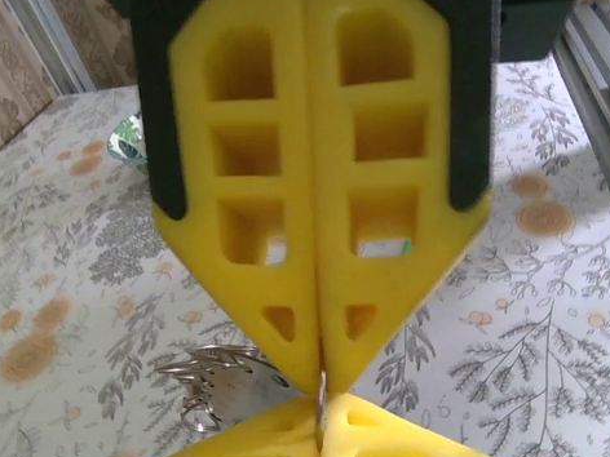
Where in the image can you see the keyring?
(322,407)

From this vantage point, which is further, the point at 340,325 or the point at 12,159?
the point at 12,159

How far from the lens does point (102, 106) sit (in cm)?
72.7

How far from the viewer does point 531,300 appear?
1.043ft

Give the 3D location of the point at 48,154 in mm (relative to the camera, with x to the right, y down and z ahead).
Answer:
(-328, -95, 646)

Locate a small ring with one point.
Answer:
[199,416]

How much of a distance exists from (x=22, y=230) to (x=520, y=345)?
0.48m

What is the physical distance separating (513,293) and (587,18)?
17.77 inches

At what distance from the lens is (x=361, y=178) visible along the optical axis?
2.82 inches

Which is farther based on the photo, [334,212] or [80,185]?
[80,185]

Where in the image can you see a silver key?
[226, 378]

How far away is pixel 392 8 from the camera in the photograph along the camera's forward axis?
0.223 ft

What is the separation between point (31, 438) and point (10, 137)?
541 mm

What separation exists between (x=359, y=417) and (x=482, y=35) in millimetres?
60

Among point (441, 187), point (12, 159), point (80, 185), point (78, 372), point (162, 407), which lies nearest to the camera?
point (441, 187)

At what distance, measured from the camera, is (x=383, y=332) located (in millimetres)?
76

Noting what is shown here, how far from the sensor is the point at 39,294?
0.43 m

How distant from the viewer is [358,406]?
83mm

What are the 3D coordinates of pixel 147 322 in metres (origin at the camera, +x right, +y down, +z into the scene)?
(-0.118, 0.071, 0.380)

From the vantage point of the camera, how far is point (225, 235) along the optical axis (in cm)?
7.9
